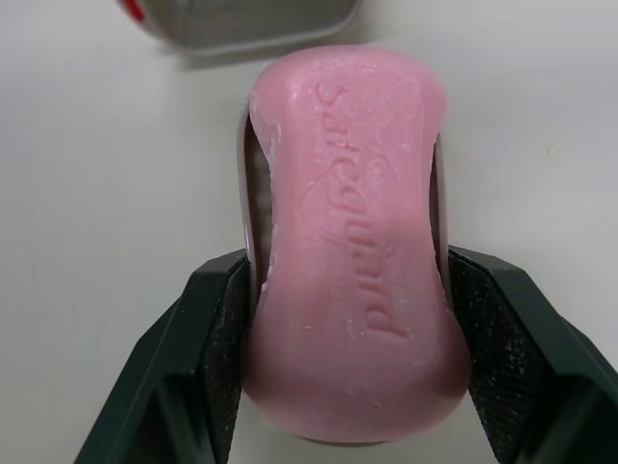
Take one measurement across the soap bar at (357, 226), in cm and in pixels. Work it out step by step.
Actual size ≈ 8.5 cm
Opposite edges: (357, 46), (357, 442)
Apparent size = 442 − 46 = 396 px
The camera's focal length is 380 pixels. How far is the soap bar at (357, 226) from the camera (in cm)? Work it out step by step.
Distance from the camera = focal length × actual size / apparent size = 380 × 8.5 / 396 = 8.2 cm
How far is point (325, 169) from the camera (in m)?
0.08
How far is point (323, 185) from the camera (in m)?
0.08
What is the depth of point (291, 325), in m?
0.07
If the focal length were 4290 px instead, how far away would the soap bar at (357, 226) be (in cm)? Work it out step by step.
Distance from the camera = focal length × actual size / apparent size = 4290 × 8.5 / 396 = 92.1 cm
